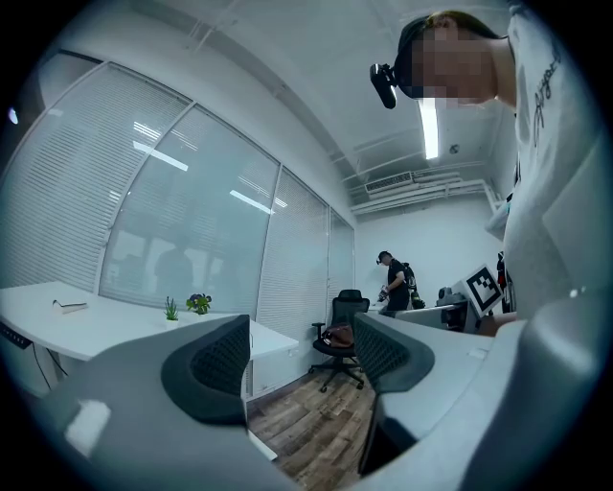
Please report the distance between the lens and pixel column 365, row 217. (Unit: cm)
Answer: Depth: 324.0 cm.
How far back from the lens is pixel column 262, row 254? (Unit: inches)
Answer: 48.3 in or so.
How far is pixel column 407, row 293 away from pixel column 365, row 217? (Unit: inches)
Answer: Straight line: 75.9 in.
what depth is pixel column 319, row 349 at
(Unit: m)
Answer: Approximately 1.289 m.
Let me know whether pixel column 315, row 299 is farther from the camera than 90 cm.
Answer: Yes.
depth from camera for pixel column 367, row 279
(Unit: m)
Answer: It's 2.750 m away.
